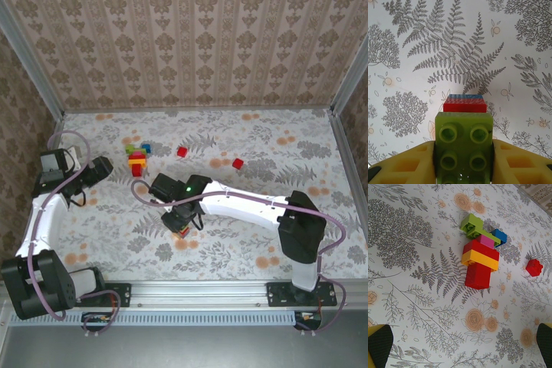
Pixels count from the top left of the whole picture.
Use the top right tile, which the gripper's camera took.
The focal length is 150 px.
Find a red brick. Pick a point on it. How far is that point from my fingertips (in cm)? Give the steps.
Where the fingertips would meet: at (463, 148), depth ~ 9.3 cm
Red brick: at (464, 104), depth ~ 10.4 cm
Forward = object depth - fingertip depth = 10.4 - 9.3 = 1.1 cm
Right of the fingertips ~ 0.1 cm
Down from the fingertips ~ -2.7 cm
Straight-line distance = sqrt(forward**2 + right**2 + down**2) = sqrt(1.1**2 + 0.1**2 + (-2.7)**2) = 2.9 cm
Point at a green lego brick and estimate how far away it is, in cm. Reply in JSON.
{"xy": [463, 144], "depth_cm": 8.2}
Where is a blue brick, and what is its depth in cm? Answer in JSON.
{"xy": [465, 96], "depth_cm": 13.0}
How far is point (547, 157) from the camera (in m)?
0.195
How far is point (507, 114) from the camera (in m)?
0.187
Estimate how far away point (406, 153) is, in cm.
7.5
